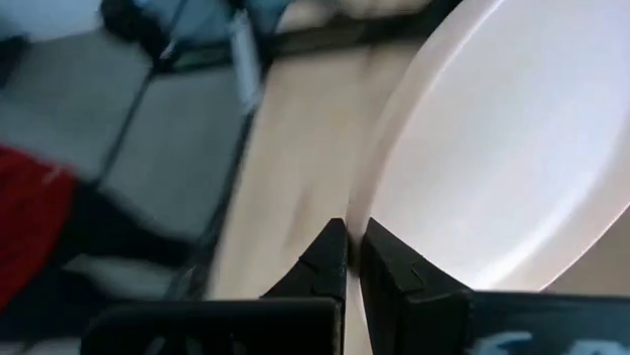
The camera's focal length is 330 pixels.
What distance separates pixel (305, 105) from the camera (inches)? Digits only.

21.4

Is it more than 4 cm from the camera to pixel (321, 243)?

yes

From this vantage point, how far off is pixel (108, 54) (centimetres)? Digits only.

249.5

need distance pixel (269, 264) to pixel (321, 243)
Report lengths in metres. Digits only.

0.377

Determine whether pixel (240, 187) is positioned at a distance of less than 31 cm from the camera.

no

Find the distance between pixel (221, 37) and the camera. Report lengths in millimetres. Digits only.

670

